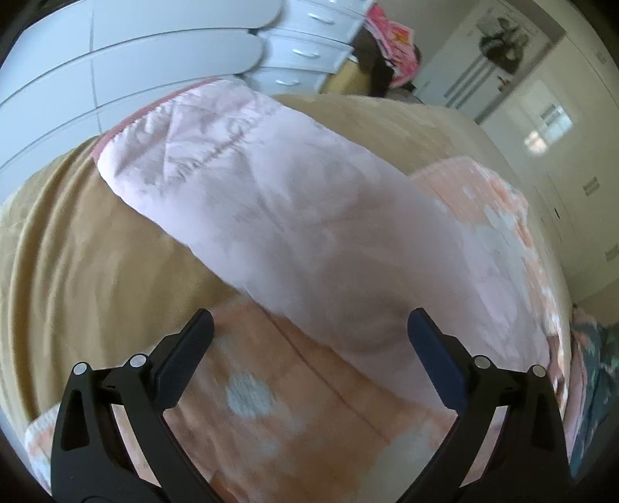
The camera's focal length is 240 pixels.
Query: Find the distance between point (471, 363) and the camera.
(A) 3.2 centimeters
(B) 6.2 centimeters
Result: (B)
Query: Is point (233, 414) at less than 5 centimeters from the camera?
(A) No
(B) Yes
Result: (A)
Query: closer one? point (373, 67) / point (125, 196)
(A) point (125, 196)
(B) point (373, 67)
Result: (A)
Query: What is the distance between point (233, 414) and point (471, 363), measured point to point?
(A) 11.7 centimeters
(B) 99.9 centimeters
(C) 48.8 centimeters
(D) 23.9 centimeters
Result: (A)
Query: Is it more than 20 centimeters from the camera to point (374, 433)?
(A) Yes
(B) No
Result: (B)
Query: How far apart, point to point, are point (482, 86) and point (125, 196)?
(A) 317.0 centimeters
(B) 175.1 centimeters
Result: (A)
